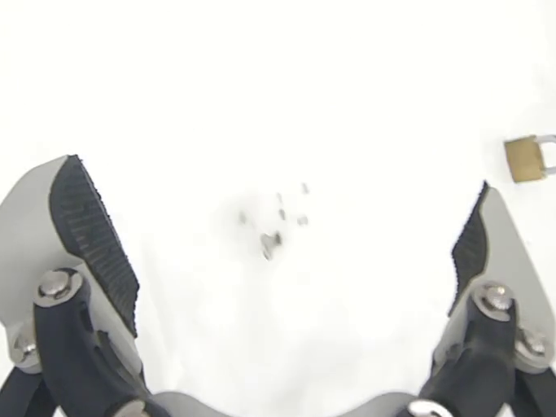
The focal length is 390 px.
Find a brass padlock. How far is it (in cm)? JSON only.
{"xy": [523, 154], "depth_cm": 37.5}
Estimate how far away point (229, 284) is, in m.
0.287
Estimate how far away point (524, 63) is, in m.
0.424
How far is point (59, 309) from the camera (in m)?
0.079
